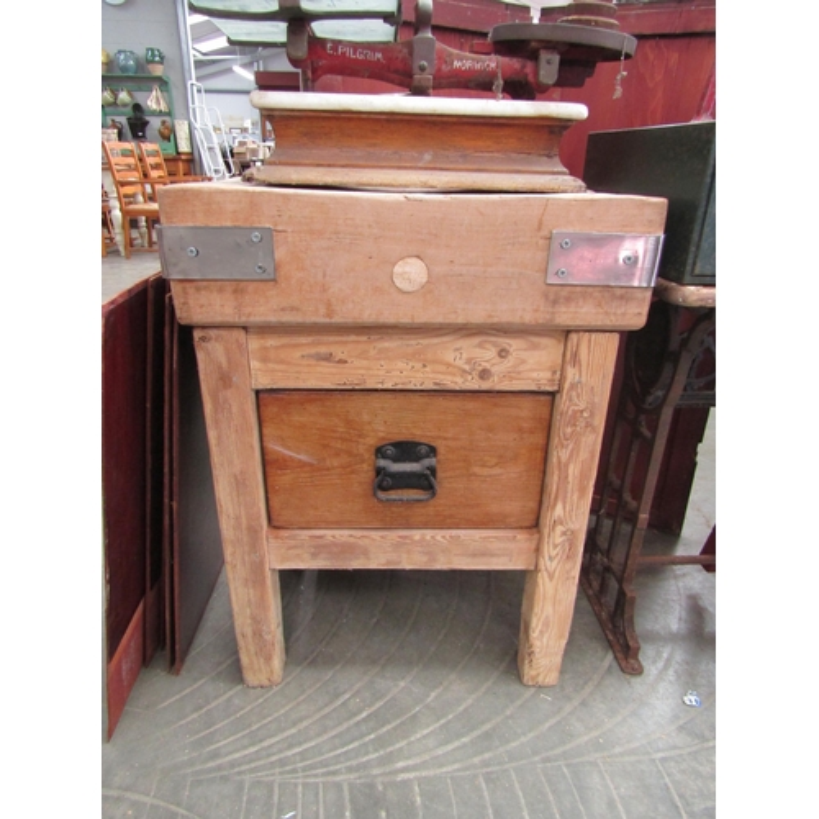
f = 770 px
Lengthwise, the chrome corner plate at [217, 253] comes in at around 14.0 cm.
The wooden leg at [239, 502] is roughly 6.7 cm across.
The longest measurement of the metal bracket on block at [603, 259] is around 13.9 cm.
The photo places the wooden leg at [239, 502] at a depth of 112.2 cm.
